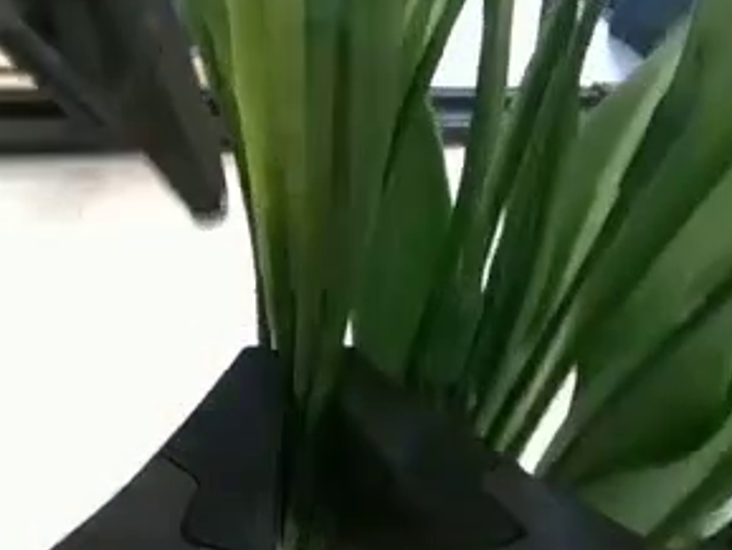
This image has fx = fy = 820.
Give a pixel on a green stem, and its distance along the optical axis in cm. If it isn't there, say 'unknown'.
(279, 183), 10 centimeters
